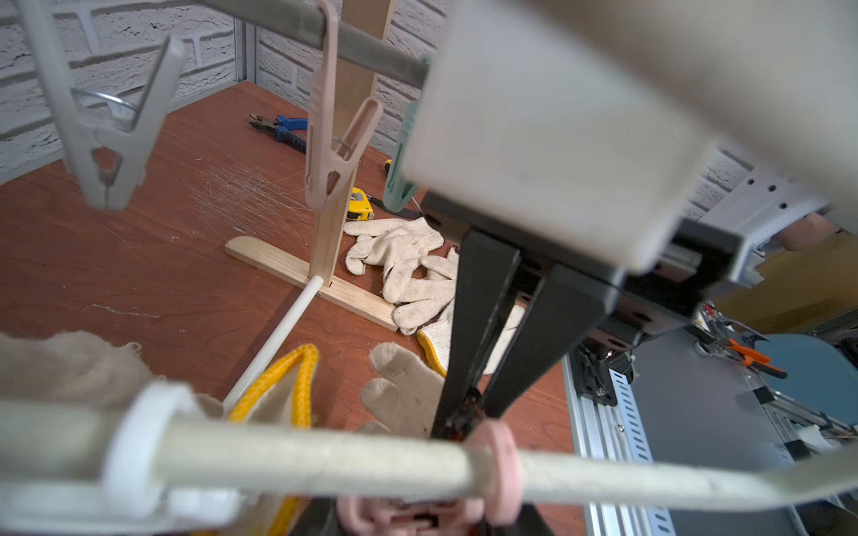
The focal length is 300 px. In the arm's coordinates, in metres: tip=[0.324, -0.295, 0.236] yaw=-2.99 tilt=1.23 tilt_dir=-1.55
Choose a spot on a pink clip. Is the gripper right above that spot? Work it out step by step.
Pink clip: at (368, 516)
Going straight down, the gripper lands at: (329, 523)
Gap right in the picture ≈ -0.016 m, after correcting for the viewing angle (in raw pixels, the point is right of the landing spot)
Gap up in the picture ≈ -0.017 m, after correcting for the viewing angle (in raw pixels, the point is above the landing spot)
Picture right, in the arm's axes = (cos(yaw), sin(yaw)) = (cos(-2.99), sin(-2.99)) = (-0.989, -0.151)
Picture up, in the arm's axes = (-sin(yaw), cos(yaw)) = (0.151, -0.989)
Move = gap right × picture right + gap up × picture up = -0.016 × (-0.989, -0.151) + (-0.017) × (0.151, -0.989) = (0.013, 0.019) m
New position = tip + move = (0.324, -0.295) + (0.013, 0.019) = (0.337, -0.276) m
Distance to move = √(0.013² + 0.019²) = 0.023 m
Lined up (within 0.02 m)? 0.023 ≥ 0.02, so no
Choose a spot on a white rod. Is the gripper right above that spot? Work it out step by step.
White rod: at (281, 332)
Going straight down, the gripper lands at: (329, 523)
Gap right in the picture ≈ -0.080 m
Gap up in the picture ≈ 0.144 m
Picture right, in the arm's axes = (cos(yaw), sin(yaw)) = (cos(-2.99), sin(-2.99)) = (-0.989, -0.151)
Picture up, in the arm's axes = (-sin(yaw), cos(yaw)) = (0.151, -0.989)
Move = gap right × picture right + gap up × picture up = -0.080 × (-0.989, -0.151) + 0.144 × (0.151, -0.989) = (0.101, -0.130) m
New position = tip + move = (0.324, -0.295) + (0.101, -0.130) = (0.425, -0.425) m
Distance to move = √(0.101² + (-0.130)²) = 0.165 m
Lined up (within 0.02 m)? 0.165 ≥ 0.02, so no
